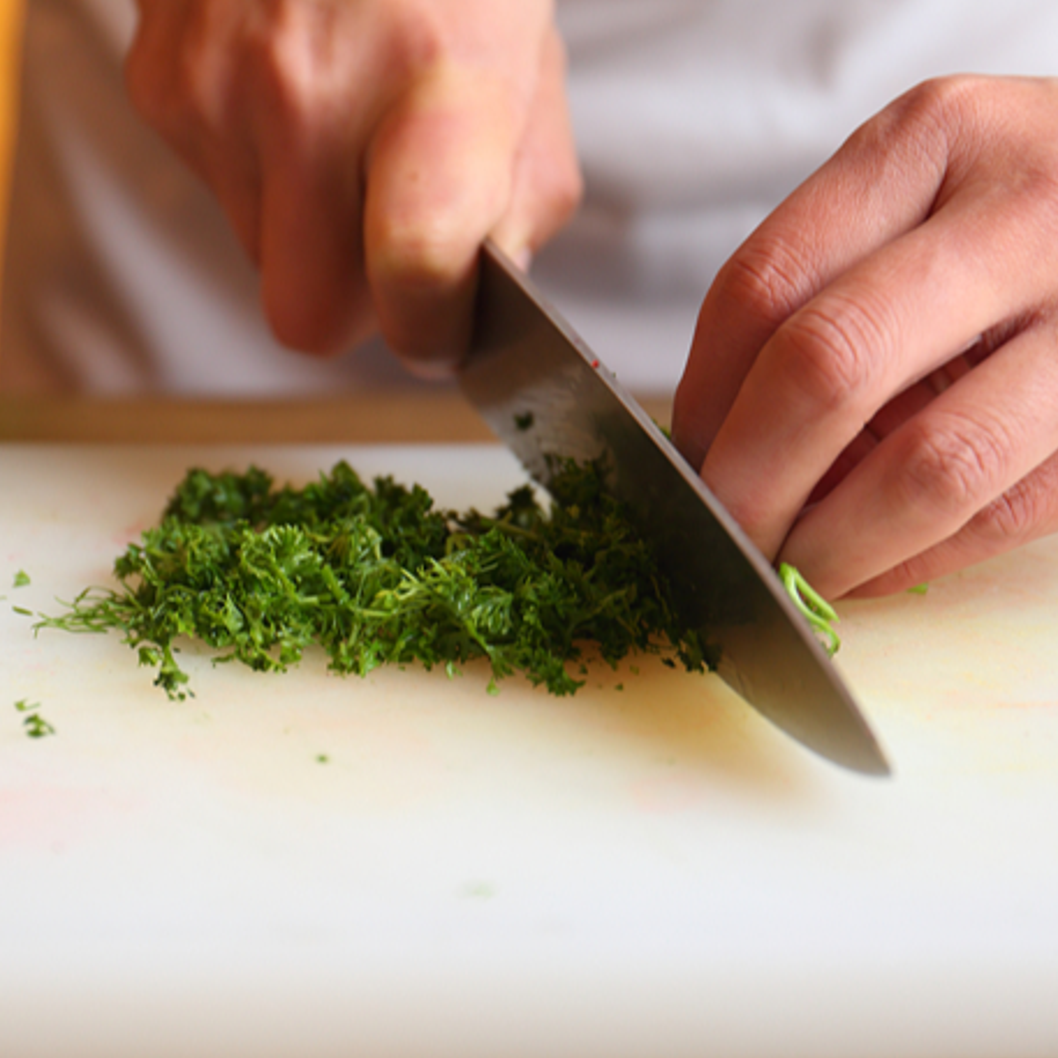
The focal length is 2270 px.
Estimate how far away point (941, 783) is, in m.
0.367
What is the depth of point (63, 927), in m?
0.339
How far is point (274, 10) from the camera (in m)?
0.490
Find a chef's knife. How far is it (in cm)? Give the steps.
Location: (665, 510)
Edges: (480, 260), (878, 774)
Size in pixels = √((878 - 480)² + (774 - 260)²) = 650 px
Real size ≈ 11.5 cm
Distance from the camera = focal length × real size / size in pixels = 2270 × 11.5 / 650 = 40.2 cm
